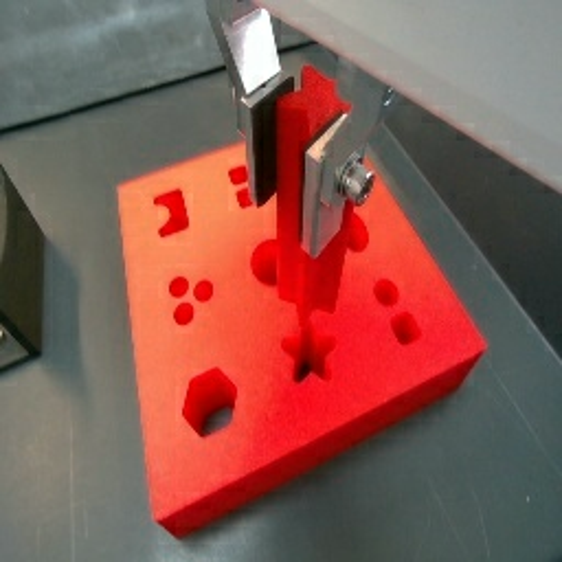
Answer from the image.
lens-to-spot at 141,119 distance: 45.3 centimetres
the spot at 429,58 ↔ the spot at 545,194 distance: 27.5 centimetres
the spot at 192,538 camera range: 22.6 centimetres
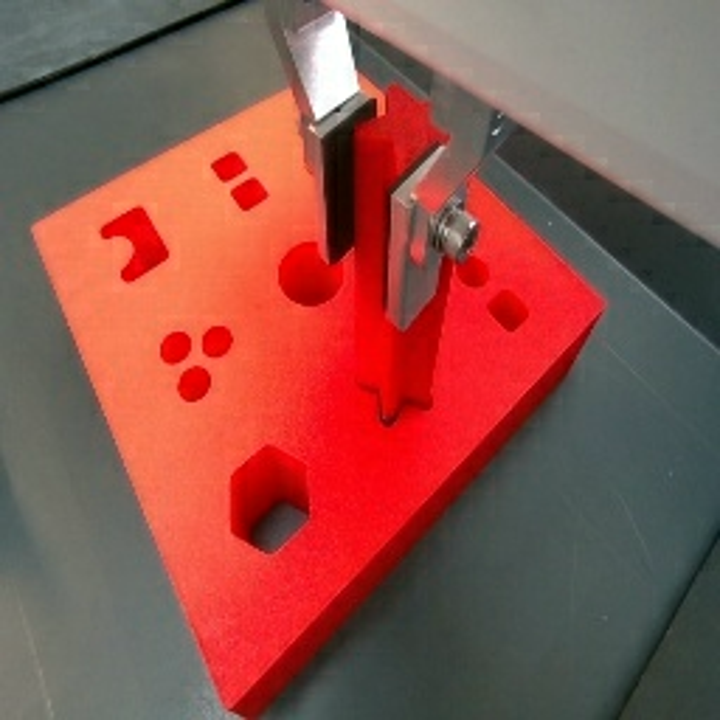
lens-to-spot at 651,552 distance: 22.3 centimetres
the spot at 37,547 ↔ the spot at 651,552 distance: 31.2 centimetres
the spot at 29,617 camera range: 20.4 centimetres
